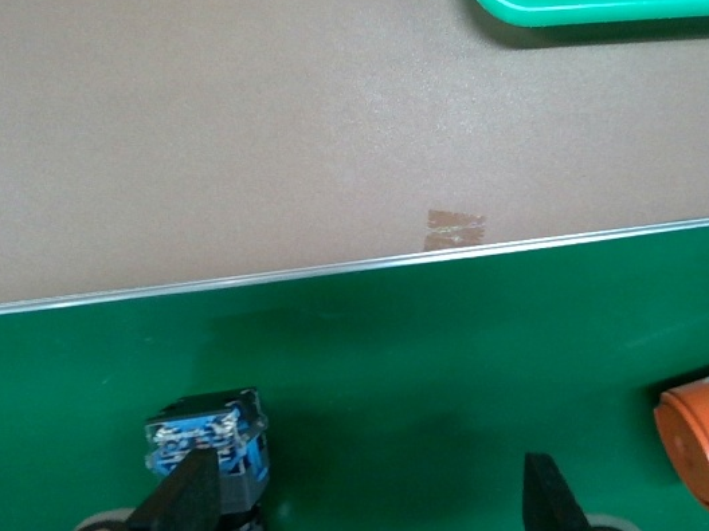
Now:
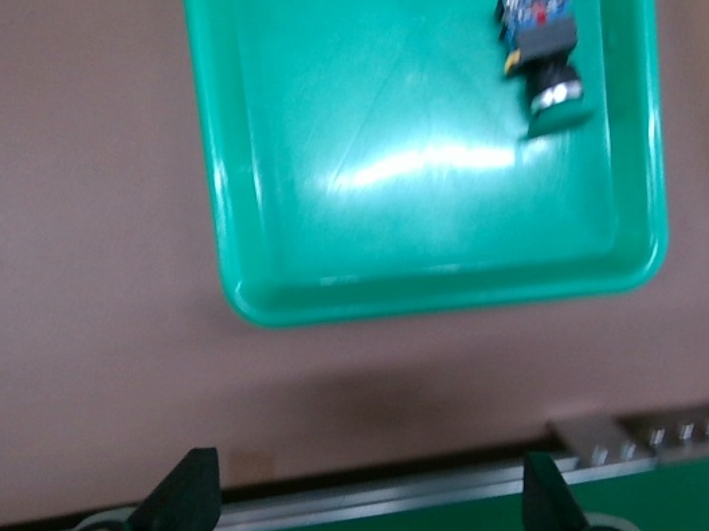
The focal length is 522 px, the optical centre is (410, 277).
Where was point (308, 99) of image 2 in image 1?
out of view
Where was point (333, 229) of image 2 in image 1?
out of view
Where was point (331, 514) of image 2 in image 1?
[626, 230]
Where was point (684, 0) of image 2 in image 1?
out of view
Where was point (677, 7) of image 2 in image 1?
out of view
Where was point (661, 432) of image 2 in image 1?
out of view
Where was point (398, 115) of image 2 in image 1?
out of view
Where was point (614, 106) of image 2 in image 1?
out of view
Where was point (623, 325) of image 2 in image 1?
out of view
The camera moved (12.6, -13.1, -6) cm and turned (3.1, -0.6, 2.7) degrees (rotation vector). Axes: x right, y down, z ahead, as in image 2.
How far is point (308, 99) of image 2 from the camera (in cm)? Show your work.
Match in image 1: out of view, so can't triangulate
Depth ≈ 30.4 cm
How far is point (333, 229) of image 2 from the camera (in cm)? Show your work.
Match in image 1: out of view, so can't triangulate
Depth ≈ 31.1 cm
